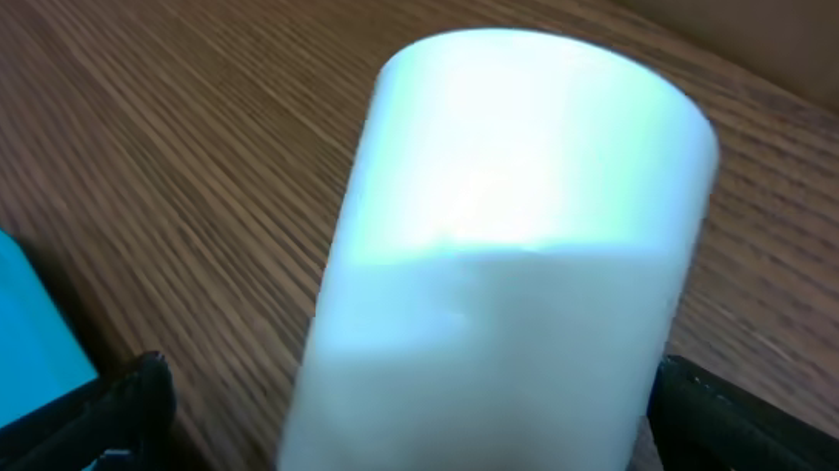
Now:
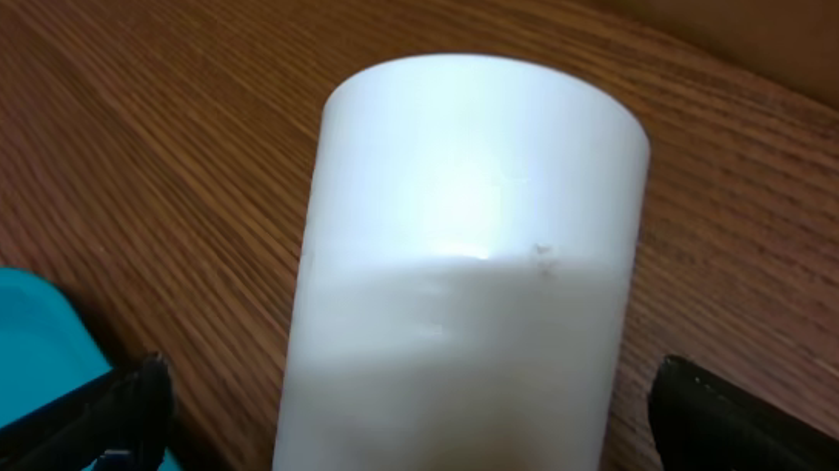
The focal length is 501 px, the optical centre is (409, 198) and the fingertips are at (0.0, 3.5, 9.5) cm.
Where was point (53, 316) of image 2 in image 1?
[10, 266]
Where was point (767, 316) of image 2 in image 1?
[712, 292]
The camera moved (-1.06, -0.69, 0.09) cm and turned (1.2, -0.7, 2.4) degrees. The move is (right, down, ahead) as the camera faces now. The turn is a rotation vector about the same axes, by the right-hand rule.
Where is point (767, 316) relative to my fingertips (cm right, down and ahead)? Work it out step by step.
In image 1: (712, 292)
Lens distortion: small
With the camera's turn undone = (712, 292) rotated by (-1.2, 0.7, -2.4) degrees = (726, 291)
Shift in x = 726 − 767 = -41 px
Pixels from centre = 726 − 409 = 317 px
Depth = (focal length × move right − pixels from centre × move ahead) / shift = (501 × (-1.06) − 317 × 0.09) / (-41) = (-531.06 − 28.53) / (-41) = -559.59 / (-41) = 13.6 cm
Right of the camera = (x − centre x) × depth / focal length = (767 − 409) × 13.6 / 501 = 9.7 cm
Down from the camera = (y − centre y) × depth / focal length = (316 − 198) × 13.6 / 501 = 3.2 cm
From the fingertips = (right, down, depth) − fingertips = (9.7, 3.2, 13.6) − (0.0, 3.5, 9.5) = (9.7, -0.3, 4.1) cm
Between the fingers? no
